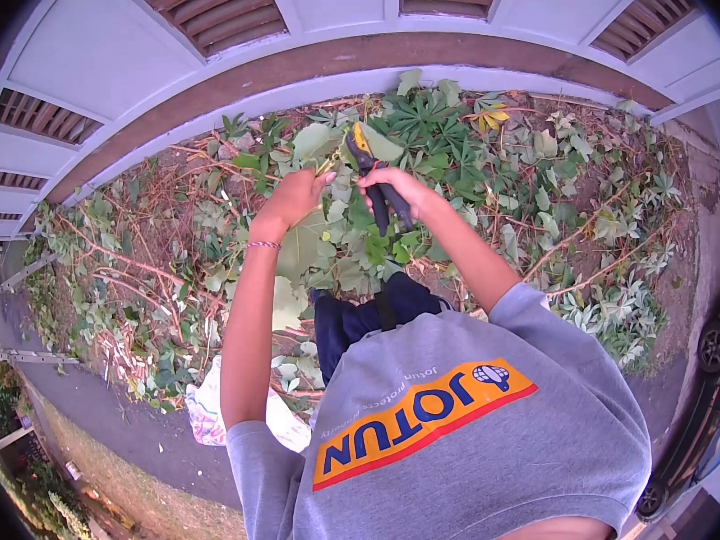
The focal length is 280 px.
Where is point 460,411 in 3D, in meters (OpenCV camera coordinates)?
(0.085, 0.121, 0.204)

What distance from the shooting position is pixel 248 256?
32.9cm

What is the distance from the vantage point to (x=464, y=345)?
298 millimetres

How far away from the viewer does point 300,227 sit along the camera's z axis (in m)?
0.426

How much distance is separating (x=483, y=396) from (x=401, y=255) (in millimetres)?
1159

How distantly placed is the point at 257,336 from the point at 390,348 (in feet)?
0.542

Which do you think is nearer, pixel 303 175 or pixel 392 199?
pixel 303 175

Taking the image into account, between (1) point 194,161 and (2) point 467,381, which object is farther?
(1) point 194,161

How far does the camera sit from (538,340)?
283 millimetres

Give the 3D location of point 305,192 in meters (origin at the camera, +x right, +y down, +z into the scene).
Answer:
(-0.075, -0.107, 0.368)

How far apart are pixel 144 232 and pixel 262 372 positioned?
1774mm

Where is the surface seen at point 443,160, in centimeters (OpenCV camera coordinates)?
(39.0, -51.5, 118.7)

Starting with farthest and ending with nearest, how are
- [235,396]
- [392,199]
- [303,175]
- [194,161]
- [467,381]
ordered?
[194,161] → [392,199] → [303,175] → [235,396] → [467,381]

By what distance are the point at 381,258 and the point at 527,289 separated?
97.3 centimetres

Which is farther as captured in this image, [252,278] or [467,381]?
[252,278]

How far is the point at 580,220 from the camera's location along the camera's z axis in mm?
1272

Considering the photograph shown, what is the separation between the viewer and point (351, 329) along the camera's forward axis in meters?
0.533

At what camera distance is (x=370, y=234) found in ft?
4.327

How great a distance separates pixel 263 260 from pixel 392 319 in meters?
0.230

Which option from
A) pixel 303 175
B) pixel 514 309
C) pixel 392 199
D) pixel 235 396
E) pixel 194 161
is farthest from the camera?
pixel 194 161

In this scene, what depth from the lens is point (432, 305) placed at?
46.9 centimetres

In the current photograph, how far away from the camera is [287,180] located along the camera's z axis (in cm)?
36.8

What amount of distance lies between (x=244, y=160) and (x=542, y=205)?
1540 mm
